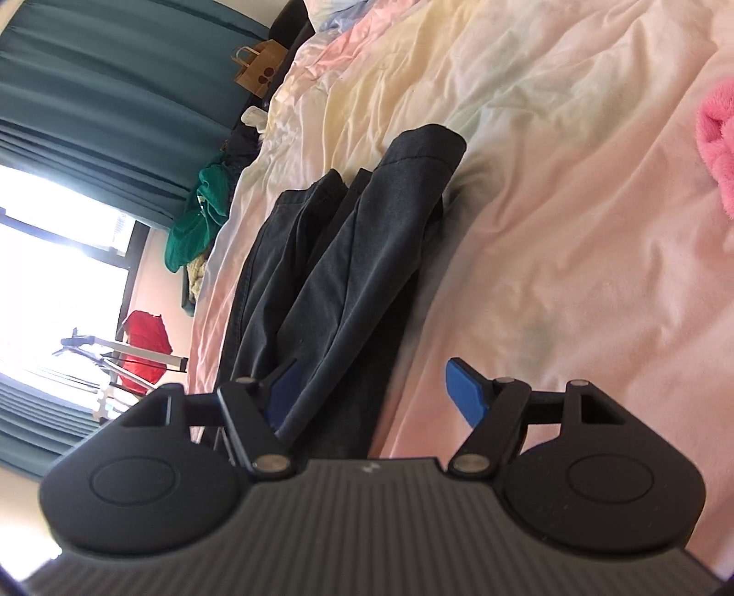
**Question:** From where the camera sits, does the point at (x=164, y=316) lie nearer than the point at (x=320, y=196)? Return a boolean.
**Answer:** False

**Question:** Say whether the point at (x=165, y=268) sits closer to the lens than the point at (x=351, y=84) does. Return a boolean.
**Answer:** False

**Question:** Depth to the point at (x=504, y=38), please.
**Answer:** 23.6 centimetres

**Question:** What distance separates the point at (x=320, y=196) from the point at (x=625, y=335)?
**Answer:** 32.2 centimetres

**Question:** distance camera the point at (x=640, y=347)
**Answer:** 11.8 centimetres

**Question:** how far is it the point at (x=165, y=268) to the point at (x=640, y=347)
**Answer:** 202.4 centimetres

